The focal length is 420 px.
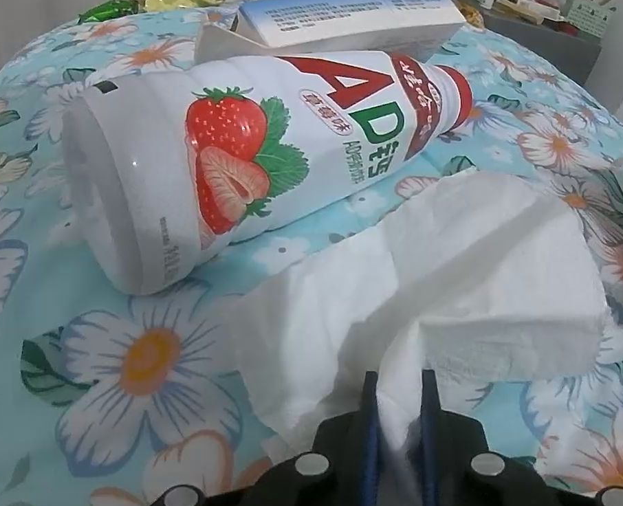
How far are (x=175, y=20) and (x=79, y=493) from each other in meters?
0.375

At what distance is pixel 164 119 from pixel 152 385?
0.072m

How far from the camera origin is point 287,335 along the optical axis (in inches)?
4.62

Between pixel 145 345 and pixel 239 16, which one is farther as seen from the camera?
pixel 239 16

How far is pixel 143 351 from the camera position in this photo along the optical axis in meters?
0.120

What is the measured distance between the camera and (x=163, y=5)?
1.232 ft

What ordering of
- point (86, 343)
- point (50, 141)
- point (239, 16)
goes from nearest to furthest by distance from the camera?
1. point (86, 343)
2. point (239, 16)
3. point (50, 141)

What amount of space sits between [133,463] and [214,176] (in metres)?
0.080

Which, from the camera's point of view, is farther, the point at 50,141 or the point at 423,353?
the point at 50,141

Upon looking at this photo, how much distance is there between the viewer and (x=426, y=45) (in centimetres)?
21.9

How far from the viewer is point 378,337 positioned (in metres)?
0.120

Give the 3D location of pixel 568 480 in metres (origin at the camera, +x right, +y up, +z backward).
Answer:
(0.073, -0.068, -0.095)

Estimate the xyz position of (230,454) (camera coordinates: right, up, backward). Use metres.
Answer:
(-0.024, -0.052, -0.102)

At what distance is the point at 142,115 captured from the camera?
0.099m

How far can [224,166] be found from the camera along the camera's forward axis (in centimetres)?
11.2

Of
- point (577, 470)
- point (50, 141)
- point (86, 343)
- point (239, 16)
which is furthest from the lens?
point (50, 141)

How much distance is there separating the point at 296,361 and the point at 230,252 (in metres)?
0.052

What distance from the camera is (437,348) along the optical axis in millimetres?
117

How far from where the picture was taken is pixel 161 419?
107 millimetres

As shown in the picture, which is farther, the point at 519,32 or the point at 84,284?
the point at 519,32

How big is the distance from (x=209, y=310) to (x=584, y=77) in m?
1.593

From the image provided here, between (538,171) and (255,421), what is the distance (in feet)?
0.656

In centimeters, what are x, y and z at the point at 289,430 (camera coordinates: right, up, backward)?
(-0.7, -4.7, -10.6)
